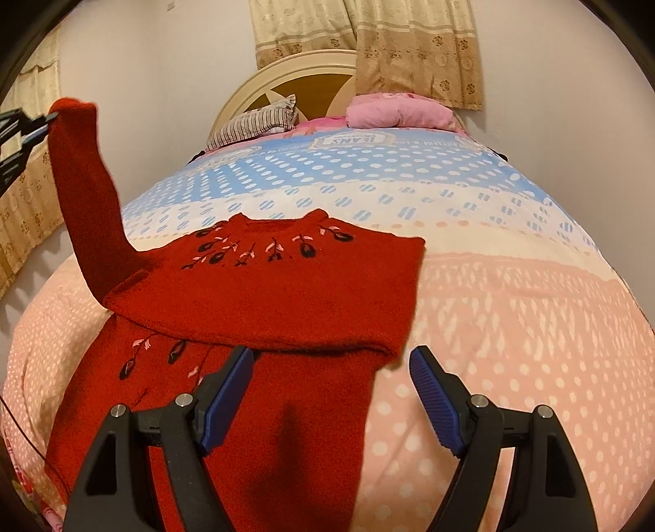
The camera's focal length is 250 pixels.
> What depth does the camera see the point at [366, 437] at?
About 0.140 meters
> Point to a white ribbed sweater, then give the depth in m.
Not in view
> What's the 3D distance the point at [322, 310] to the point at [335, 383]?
About 0.068 meters
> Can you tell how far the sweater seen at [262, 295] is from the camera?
About 0.241 meters
